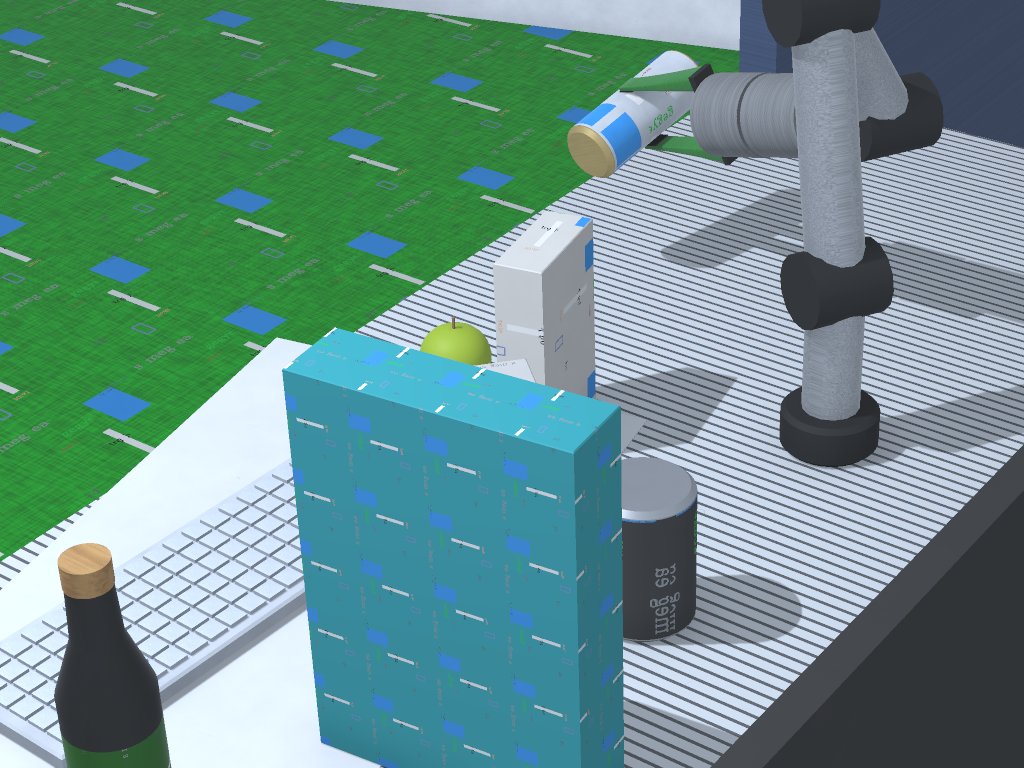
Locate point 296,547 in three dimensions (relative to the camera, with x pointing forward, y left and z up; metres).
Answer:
(1.592, 0.157, -0.119)

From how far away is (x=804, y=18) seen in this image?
152.9 centimetres

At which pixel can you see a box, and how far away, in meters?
[457,560], 1.281 meters

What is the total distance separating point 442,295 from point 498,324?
0.293 metres

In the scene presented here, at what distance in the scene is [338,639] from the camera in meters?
1.371

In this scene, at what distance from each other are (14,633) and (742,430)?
0.589 metres

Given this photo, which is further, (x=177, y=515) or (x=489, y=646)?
(x=177, y=515)

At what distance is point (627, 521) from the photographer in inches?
57.27

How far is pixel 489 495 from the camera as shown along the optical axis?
124.2 centimetres

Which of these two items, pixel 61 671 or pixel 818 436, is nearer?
pixel 61 671

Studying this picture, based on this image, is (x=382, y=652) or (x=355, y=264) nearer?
(x=382, y=652)

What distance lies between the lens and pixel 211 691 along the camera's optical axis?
4.856 ft

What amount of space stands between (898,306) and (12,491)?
170.3cm

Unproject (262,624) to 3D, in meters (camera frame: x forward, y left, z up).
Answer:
(1.526, 0.175, -0.168)

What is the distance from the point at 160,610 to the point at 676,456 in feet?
1.402

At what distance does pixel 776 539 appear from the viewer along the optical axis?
160.8cm

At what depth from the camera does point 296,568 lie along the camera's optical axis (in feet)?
5.150

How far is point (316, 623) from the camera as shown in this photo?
1.375m
